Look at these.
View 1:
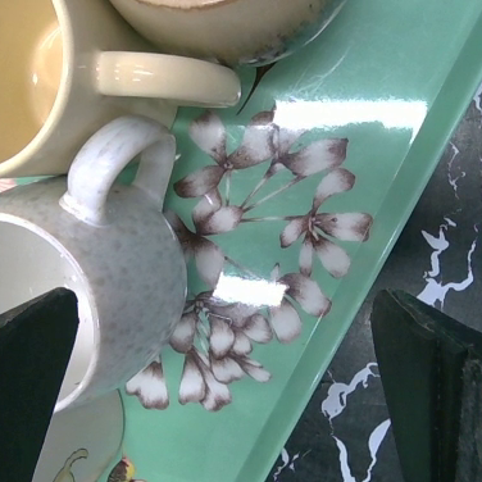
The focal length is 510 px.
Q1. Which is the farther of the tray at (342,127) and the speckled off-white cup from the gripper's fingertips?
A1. the tray

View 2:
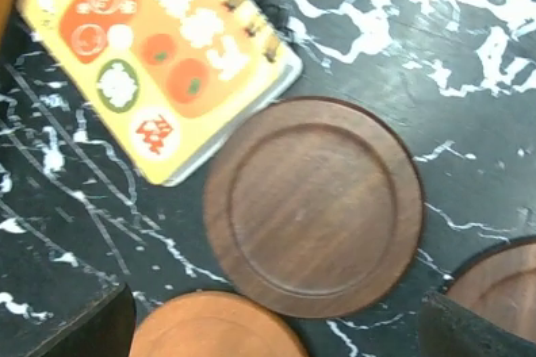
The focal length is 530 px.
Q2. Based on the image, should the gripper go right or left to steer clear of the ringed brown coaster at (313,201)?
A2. left

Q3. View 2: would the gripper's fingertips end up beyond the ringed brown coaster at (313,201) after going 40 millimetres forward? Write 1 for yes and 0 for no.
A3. 0

